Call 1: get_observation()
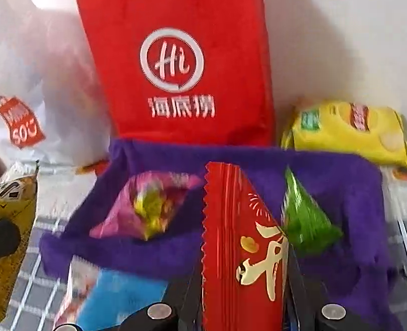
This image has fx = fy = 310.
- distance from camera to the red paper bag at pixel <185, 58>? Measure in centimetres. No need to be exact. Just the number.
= 36
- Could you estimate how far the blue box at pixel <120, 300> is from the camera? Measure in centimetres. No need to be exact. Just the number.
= 22
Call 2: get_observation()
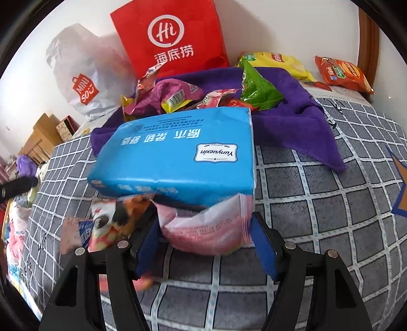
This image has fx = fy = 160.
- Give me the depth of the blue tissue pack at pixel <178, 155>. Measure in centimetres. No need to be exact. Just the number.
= 11
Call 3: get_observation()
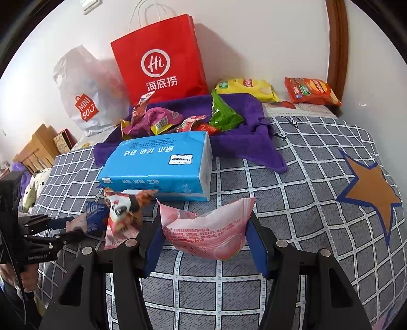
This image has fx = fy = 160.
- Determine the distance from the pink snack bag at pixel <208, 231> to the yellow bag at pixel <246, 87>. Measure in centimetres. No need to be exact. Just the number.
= 41
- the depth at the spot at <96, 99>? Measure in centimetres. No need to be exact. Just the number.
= 35
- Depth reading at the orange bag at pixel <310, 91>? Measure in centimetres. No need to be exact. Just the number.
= 35
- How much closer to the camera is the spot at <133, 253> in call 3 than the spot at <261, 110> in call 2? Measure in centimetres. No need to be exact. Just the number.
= 14
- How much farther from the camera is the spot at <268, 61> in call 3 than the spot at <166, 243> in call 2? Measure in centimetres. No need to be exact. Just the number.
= 25
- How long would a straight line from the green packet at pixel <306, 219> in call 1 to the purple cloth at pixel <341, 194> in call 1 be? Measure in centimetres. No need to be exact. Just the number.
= 8
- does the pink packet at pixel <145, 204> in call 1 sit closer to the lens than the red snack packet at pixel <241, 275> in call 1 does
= No.
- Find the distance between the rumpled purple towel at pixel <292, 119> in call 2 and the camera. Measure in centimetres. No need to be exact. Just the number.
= 14
